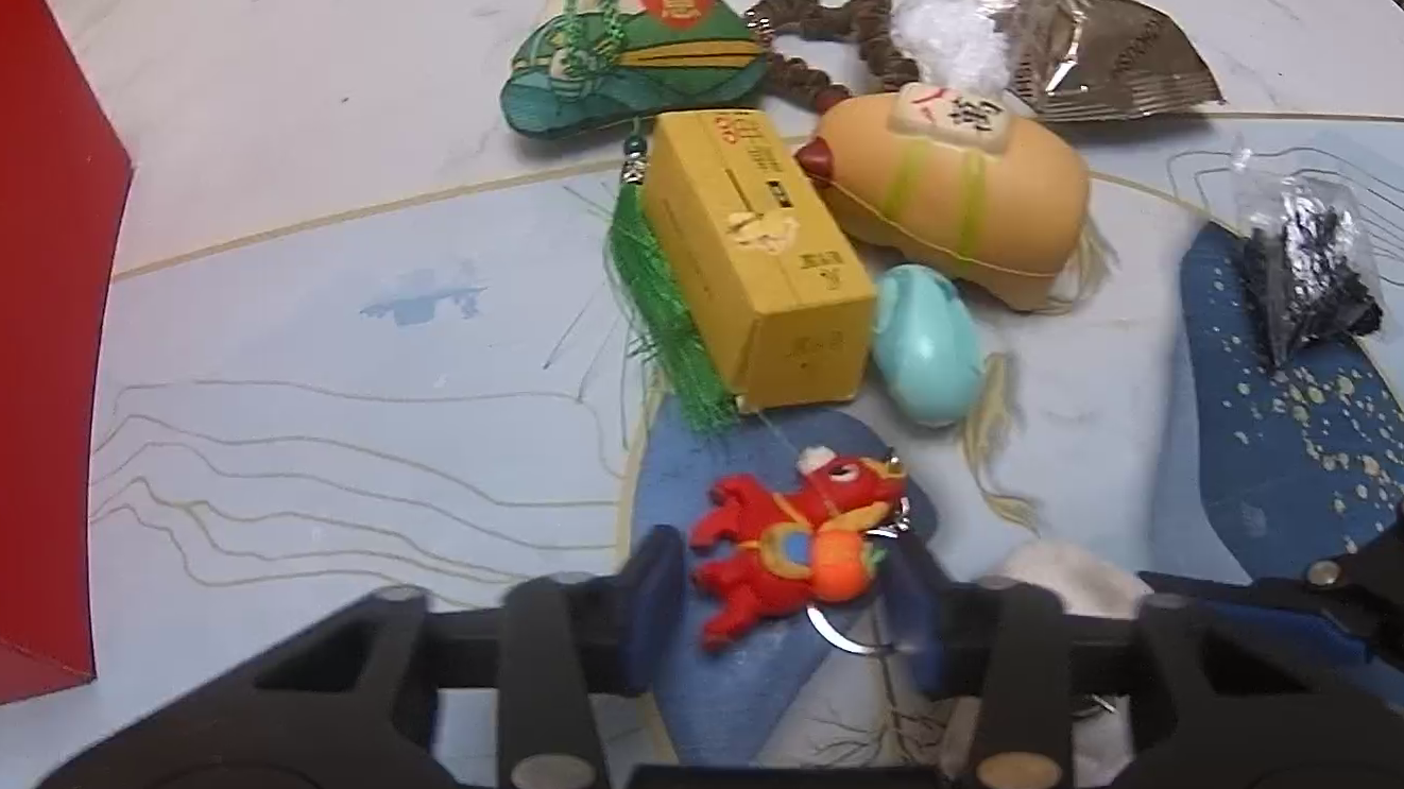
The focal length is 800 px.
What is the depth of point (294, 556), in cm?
15.9
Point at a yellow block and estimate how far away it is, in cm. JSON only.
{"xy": [780, 293], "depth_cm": 16.6}
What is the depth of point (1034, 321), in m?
0.212
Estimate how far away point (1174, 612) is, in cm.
9.3
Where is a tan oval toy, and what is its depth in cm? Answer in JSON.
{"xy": [932, 173], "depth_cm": 18.4}
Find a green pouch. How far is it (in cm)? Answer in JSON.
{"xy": [632, 38], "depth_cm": 21.4}
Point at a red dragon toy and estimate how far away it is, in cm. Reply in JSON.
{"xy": [803, 547], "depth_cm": 15.8}
